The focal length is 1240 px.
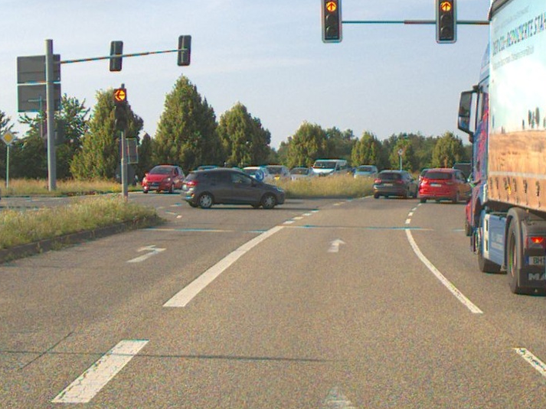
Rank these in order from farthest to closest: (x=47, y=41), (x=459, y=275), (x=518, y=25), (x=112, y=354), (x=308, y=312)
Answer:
(x=47, y=41) → (x=459, y=275) → (x=518, y=25) → (x=308, y=312) → (x=112, y=354)

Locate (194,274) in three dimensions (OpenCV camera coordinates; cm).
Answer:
(-116, 99, 1838)

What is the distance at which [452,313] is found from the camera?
13793mm

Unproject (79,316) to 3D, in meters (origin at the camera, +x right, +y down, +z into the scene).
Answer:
(-2.02, 1.12, 12.91)

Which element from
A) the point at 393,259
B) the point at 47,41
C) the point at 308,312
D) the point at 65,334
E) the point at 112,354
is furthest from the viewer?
the point at 47,41

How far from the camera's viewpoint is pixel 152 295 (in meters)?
15.3

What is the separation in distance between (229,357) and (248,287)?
644 cm

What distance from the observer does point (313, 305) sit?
46.8ft

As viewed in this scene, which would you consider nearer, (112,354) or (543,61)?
(112,354)

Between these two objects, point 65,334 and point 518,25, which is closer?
point 65,334

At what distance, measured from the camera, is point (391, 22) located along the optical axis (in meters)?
39.7

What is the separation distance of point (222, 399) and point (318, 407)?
27.2 inches

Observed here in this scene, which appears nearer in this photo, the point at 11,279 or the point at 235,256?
the point at 11,279

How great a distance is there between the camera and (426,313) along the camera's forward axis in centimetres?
1382

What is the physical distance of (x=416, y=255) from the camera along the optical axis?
22996 millimetres

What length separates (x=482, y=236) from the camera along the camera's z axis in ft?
64.8

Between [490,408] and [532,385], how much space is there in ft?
3.44

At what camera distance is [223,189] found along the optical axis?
46.8m

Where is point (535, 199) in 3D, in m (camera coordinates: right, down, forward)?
(3.14, -0.06, 14.73)

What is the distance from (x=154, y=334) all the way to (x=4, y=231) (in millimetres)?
11475

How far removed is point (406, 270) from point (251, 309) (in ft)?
20.0

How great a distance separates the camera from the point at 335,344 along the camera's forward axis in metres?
11.1

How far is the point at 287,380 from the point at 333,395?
2.08 feet
